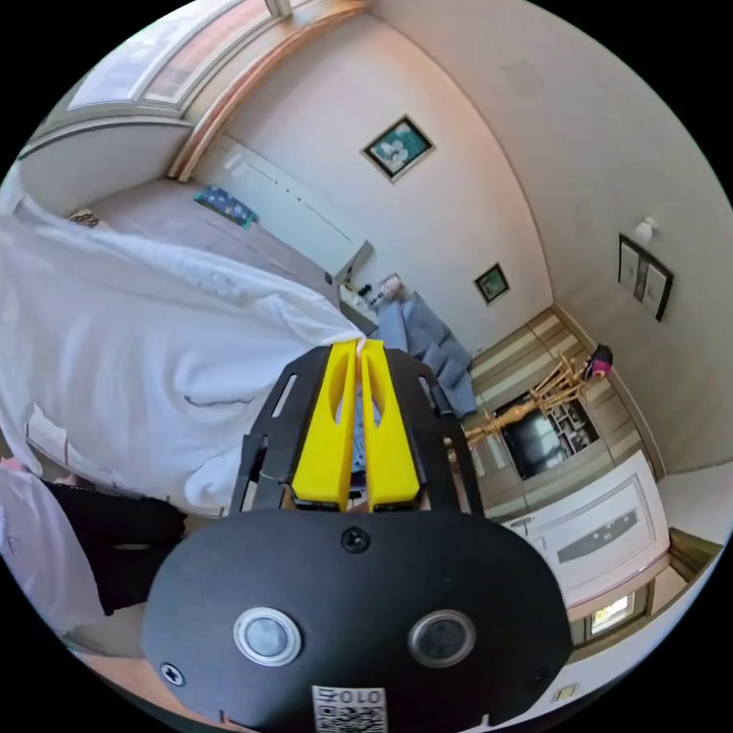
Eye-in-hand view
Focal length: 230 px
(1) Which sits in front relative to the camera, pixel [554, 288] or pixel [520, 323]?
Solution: Pixel [554, 288].
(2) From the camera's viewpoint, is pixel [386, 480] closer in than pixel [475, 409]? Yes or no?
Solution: Yes.
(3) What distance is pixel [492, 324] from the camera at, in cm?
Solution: 319 cm.
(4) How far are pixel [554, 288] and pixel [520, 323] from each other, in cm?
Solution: 81 cm.
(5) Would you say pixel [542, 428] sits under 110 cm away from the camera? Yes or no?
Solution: No.
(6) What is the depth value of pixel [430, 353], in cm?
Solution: 267 cm.
